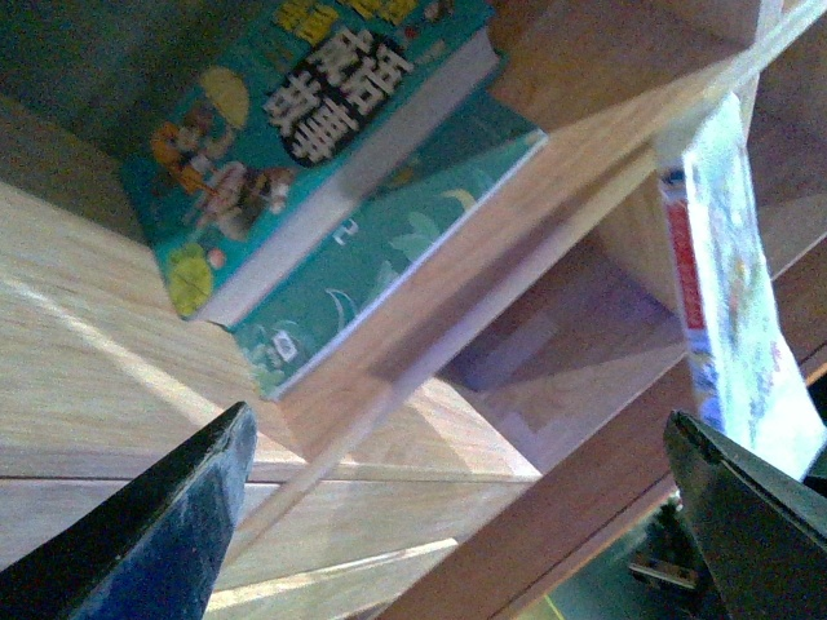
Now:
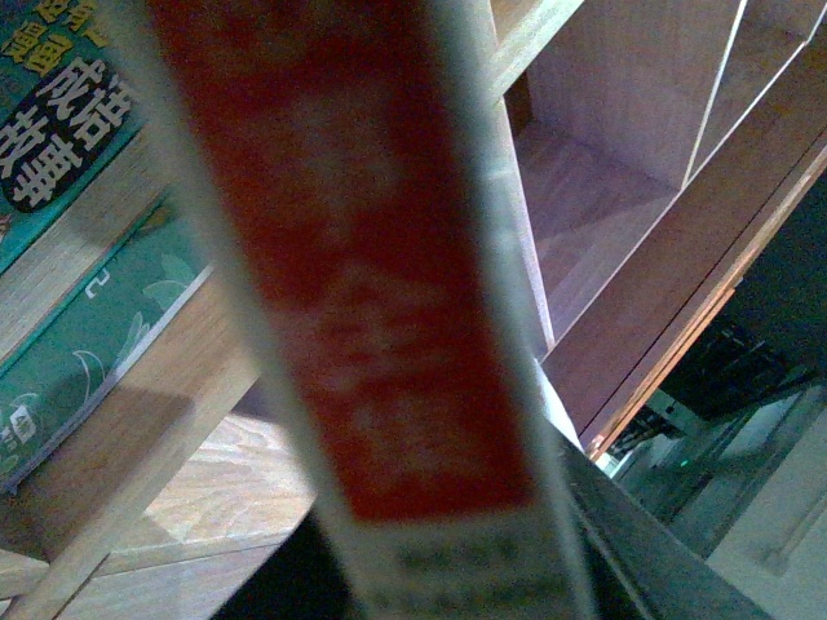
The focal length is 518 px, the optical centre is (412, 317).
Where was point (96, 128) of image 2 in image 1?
[368, 94]
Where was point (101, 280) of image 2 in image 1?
[350, 230]
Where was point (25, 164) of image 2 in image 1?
[301, 124]
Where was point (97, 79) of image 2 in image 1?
[365, 48]
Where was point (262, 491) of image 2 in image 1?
[427, 433]
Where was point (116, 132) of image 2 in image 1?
[389, 99]
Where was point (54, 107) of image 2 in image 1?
[325, 74]
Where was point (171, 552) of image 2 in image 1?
[373, 471]
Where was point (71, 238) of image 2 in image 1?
[335, 190]
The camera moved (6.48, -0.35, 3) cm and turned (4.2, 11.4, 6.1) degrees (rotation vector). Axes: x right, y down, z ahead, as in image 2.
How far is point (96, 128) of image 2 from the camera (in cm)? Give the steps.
Same point in image 1: (368, 94)
Lens distortion: small
Corrected for the turn = (368, 94) rotated by (-4.2, -11.4, -6.1) degrees = (242, 141)
Disparity in x = 242 - 96 = 146 px
Pixels from centre = 242 - 412 = -170 px
Depth = (focal length · move right - pixels from centre · move ahead) / disparity = (518 · 6.48 - (-170) · 3) / 146 = (3356.64 - (-510)) / 146 = 3866.64 / 146 = 26.5 cm
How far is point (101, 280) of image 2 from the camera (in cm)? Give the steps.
Same point in image 1: (350, 230)
Lens distortion: small
Corrected for the turn = (350, 230) rotated by (-4.2, -11.4, -6.1) degrees = (235, 279)
Disparity in x = 235 - 101 = 134 px
Pixels from centre = 235 - 412 = -177 px
Depth = (focal length · move right - pixels from centre · move ahead) / disparity = (518 · 6.48 - (-177) · 3) / 134 = (3356.64 - (-531)) / 134 = 3887.64 / 134 = 29.0 cm
